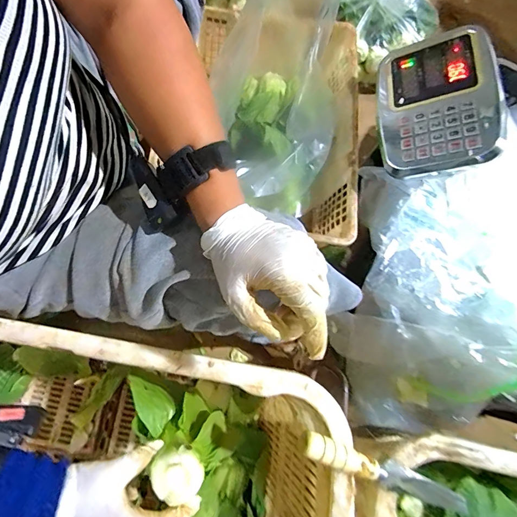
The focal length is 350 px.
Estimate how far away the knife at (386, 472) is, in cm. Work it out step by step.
Edge pixels: (306, 441), (466, 506)
Real size across the line of sight ~ 17.9 cm
Size in pixels = sqrt((466 - 306)**2 + (506 - 441)**2) = 173 px
Distance = focal length * real size / size in pixels = 350 * 17.9 / 173 = 36.2 cm
